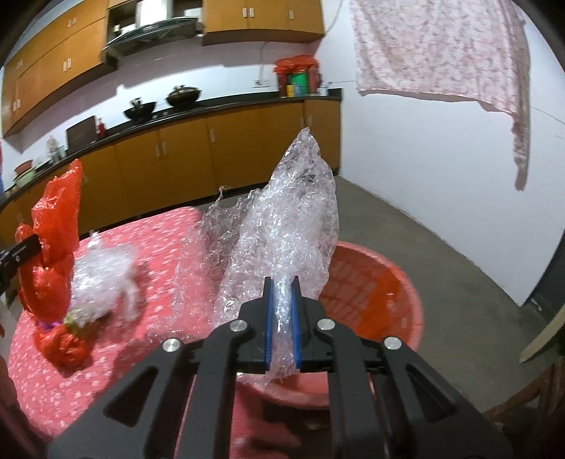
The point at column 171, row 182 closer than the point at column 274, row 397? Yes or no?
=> No
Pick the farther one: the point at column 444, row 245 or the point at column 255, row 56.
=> The point at column 255, row 56
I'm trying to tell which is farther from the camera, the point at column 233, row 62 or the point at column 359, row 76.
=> The point at column 233, row 62
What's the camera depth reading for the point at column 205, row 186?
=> 1.67 meters
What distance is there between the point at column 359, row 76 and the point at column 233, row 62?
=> 1.22 meters
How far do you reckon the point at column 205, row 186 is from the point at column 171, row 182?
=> 0.29 meters
